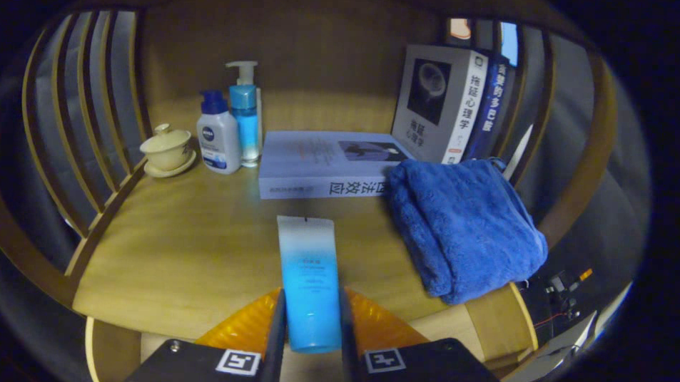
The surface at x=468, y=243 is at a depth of 17 cm.
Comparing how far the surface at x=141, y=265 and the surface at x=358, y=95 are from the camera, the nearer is the surface at x=141, y=265.
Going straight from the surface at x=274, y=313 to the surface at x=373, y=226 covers 17 cm.
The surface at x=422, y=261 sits 20 cm from the camera.
